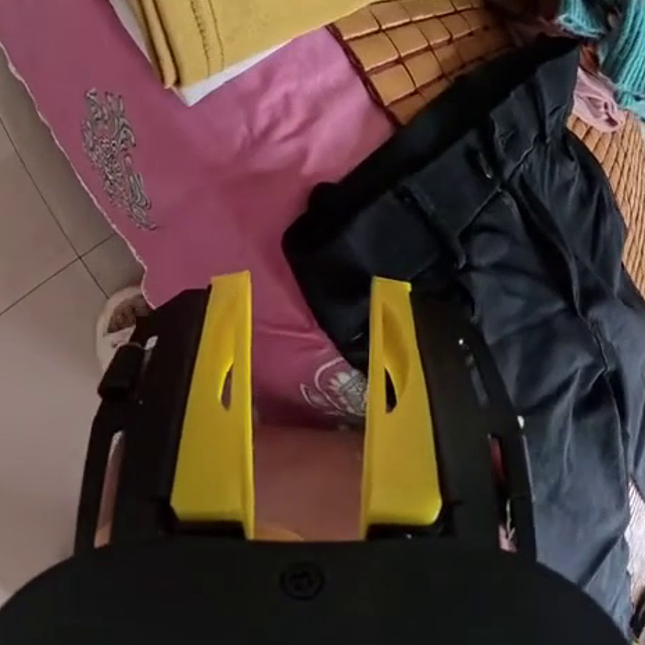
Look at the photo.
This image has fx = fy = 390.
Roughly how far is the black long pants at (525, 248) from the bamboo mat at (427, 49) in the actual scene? I get 170 millimeters.
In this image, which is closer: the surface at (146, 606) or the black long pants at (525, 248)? Closer: the surface at (146, 606)
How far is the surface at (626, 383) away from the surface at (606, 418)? Somewhere around 51 millimeters.
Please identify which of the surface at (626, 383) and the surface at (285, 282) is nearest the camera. Pretty sure it's the surface at (285, 282).
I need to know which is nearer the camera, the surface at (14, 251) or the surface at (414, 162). That's the surface at (414, 162).
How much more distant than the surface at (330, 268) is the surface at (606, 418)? 120 millimeters behind.
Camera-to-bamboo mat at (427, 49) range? It's about 246 millimeters away.
